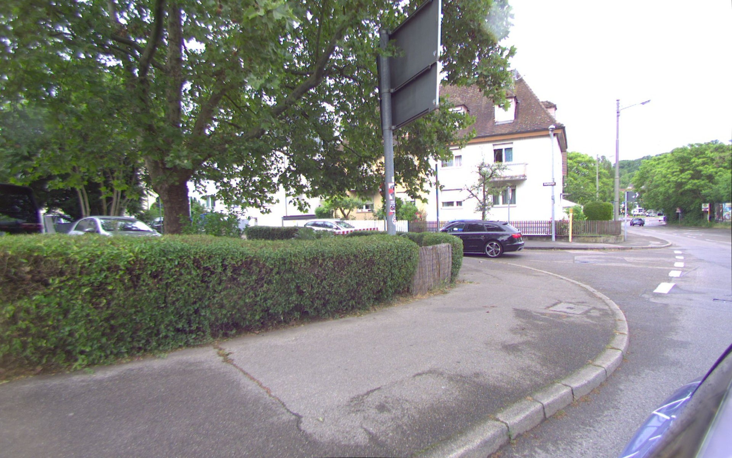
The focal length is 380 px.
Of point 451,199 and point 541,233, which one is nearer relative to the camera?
point 541,233

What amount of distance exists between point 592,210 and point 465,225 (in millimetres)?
18923

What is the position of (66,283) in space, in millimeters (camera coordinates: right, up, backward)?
(-2453, -466, -3155)

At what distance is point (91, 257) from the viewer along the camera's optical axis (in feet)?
10.6

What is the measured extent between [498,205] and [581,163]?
54.8m

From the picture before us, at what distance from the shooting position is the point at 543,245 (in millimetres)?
19205

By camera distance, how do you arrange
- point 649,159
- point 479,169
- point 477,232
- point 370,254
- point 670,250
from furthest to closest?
1. point 649,159
2. point 479,169
3. point 670,250
4. point 477,232
5. point 370,254

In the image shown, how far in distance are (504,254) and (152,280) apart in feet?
48.1

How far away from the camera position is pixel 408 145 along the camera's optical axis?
10290 mm

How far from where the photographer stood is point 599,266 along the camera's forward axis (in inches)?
470

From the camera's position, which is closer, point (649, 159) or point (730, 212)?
point (730, 212)

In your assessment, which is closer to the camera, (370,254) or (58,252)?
(58,252)

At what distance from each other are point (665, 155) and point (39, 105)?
289ft

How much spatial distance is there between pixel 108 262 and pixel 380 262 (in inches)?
133

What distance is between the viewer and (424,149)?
29.0 feet

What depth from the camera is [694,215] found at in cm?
6371

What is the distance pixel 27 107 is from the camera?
6370mm

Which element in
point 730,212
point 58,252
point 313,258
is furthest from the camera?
point 730,212

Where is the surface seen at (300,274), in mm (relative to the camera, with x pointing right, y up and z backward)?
(-730, -576, -4587)

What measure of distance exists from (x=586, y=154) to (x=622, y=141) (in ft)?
157

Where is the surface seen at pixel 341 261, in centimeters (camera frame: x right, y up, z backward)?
(-26, -46, -499)

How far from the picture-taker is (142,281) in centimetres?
346

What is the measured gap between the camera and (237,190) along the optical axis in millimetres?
14566
